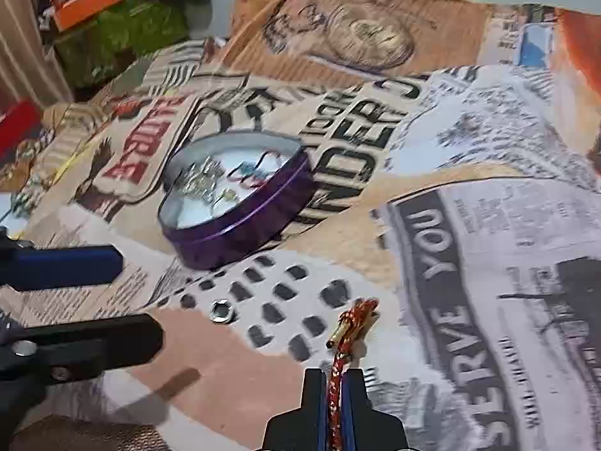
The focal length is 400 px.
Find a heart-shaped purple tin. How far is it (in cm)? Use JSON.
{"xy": [242, 240], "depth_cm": 22.4}
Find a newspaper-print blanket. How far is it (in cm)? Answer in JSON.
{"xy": [564, 258], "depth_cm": 18.2}
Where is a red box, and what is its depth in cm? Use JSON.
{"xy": [1, 133], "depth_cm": 82.7}
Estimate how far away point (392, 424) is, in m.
0.095
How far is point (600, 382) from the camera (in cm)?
13.7
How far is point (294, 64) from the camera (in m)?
0.471
